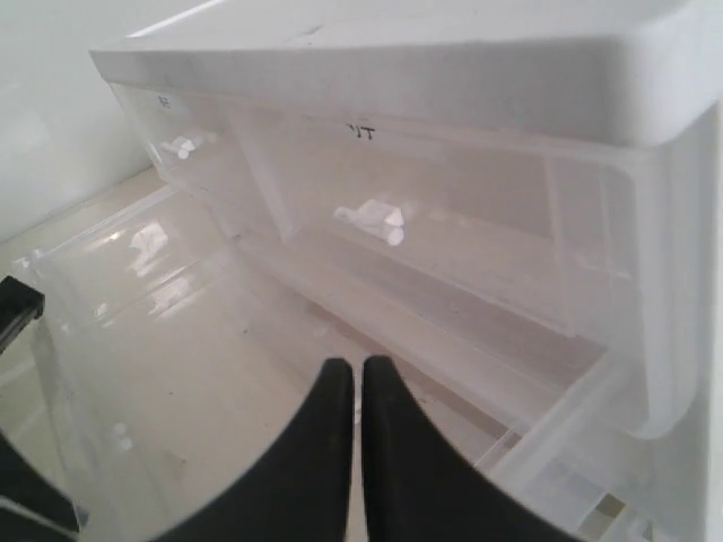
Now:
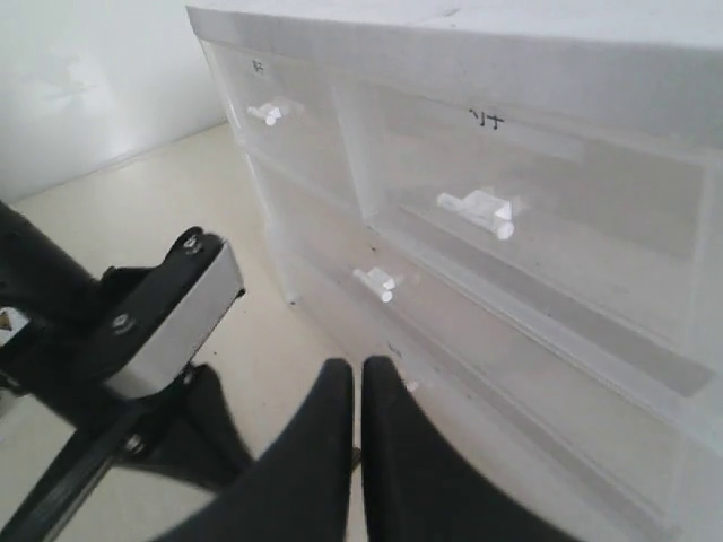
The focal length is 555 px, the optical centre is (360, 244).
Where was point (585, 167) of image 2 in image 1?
[450, 167]
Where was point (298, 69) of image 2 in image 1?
[199, 100]
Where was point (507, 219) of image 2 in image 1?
[397, 225]
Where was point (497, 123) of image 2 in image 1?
[370, 133]
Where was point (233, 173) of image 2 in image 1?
[181, 208]
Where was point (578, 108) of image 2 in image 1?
[425, 112]
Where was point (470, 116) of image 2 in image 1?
[348, 130]
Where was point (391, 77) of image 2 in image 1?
[271, 99]
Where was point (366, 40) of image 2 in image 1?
[243, 65]
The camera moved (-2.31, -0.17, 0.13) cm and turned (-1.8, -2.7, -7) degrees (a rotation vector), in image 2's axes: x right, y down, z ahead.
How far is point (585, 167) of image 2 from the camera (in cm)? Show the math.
Same point in image 1: (450, 167)
Lens distortion: small
Corrected for the turn = (450, 167) rotated by (1.8, 2.7, 7) degrees = (487, 162)
Parallax in x = 487 - 585 = -98 px
Pixels from centre = 487 - 360 = 127 px
Depth = (focal length * move right - pixels from centre * move ahead) / parallax = (555 * (-2.31) - 127 * 0.13) / (-98) = (-1282.05 - 16.51) / (-98) = -1298.56 / (-98) = 13.3 cm
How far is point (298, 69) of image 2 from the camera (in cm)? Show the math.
Same point in image 1: (199, 100)
Lens distortion: small
Corrected for the turn = (199, 100) rotated by (1.8, 2.7, 7) degrees = (245, 66)
Parallax in x = 245 - 298 = -53 px
Pixels from centre = 245 - 360 = -115 px
Depth = (focal length * move right - pixels from centre * move ahead) / parallax = (555 * (-2.31) - (-115) * 0.13) / (-53) = (-1282.05 - (-14.95)) / (-53) = -1267.1 / (-53) = 23.9 cm
